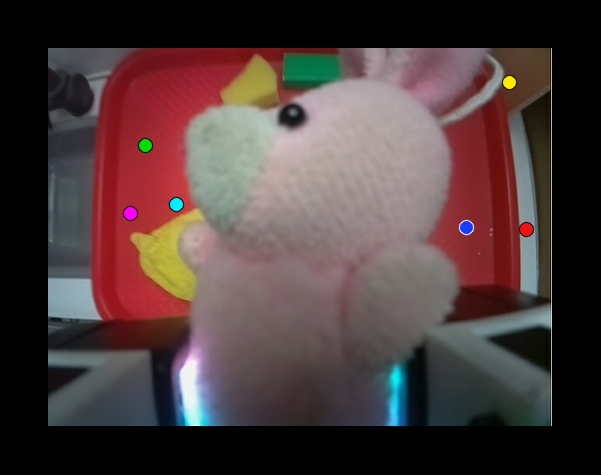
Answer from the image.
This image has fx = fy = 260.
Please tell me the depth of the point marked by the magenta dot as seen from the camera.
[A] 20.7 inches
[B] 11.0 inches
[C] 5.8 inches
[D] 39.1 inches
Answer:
B
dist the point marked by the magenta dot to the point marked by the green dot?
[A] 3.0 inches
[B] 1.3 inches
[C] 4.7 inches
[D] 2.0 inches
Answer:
A
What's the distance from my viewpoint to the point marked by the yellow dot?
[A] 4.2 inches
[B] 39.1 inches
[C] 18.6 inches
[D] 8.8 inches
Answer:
D
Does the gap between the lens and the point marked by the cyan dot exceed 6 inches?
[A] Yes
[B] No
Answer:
A
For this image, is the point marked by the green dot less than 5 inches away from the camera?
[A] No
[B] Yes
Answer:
A
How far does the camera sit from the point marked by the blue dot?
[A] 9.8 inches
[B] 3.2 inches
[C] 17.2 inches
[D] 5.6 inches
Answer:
A
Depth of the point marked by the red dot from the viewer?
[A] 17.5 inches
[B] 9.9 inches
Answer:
B
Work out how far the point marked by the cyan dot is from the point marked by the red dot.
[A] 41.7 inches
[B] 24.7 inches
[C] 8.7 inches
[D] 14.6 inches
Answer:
D
